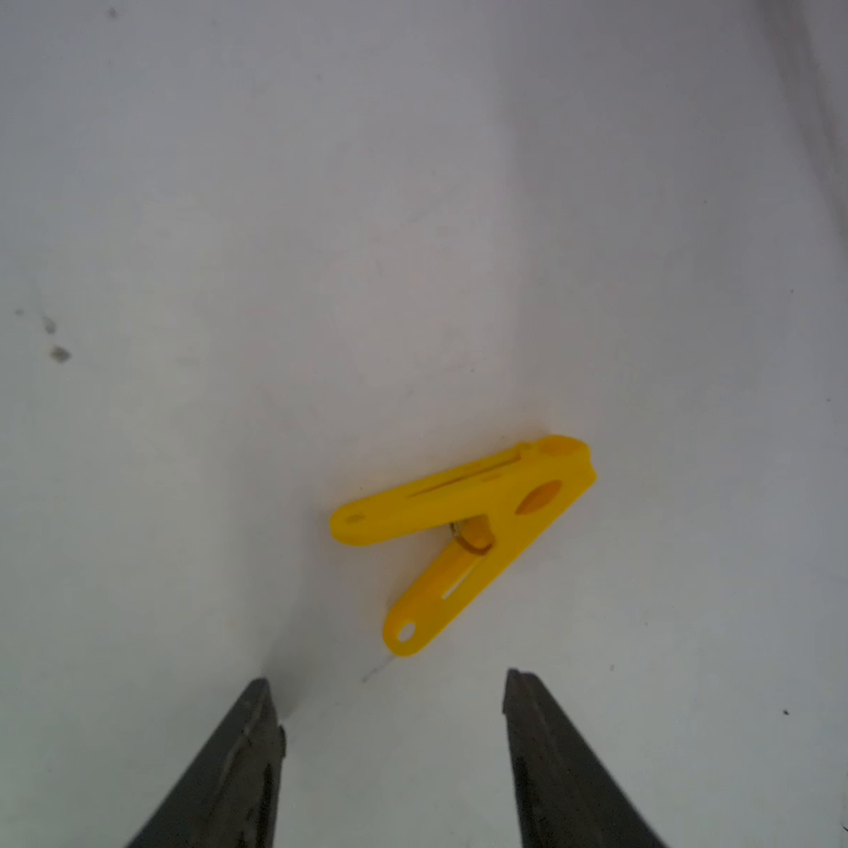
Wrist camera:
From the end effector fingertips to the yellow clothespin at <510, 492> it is 1.9 in.
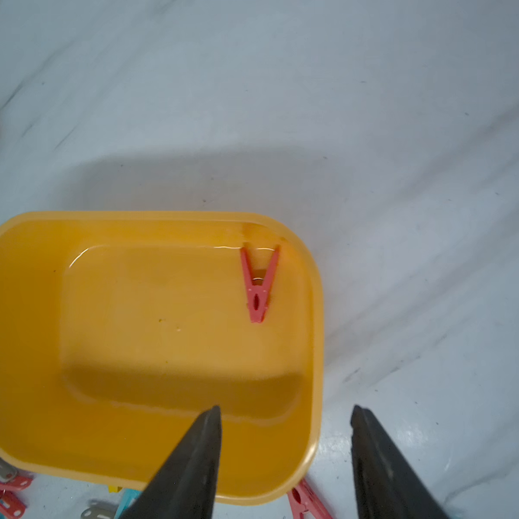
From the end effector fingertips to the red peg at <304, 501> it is 6.8 in.
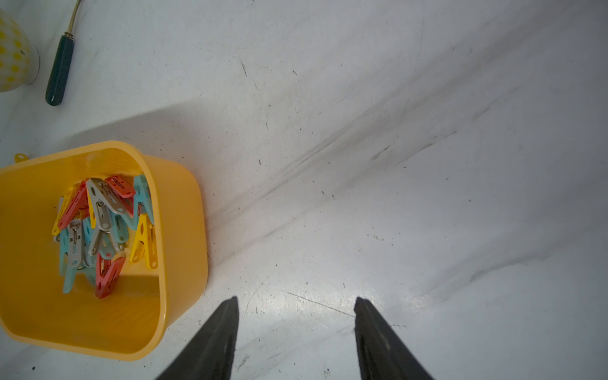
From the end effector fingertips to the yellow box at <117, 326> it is 8.9 in.
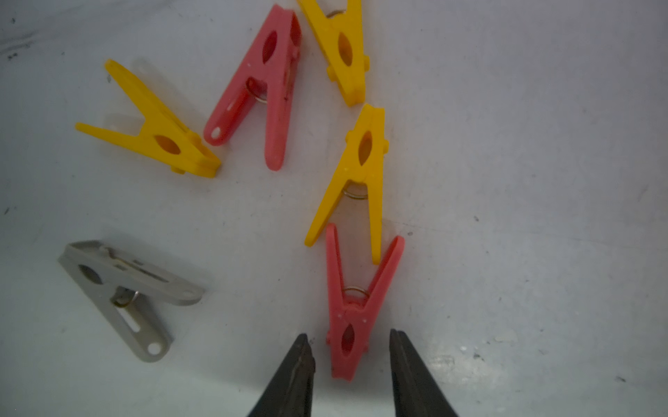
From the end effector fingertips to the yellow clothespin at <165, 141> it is 4.0 in.
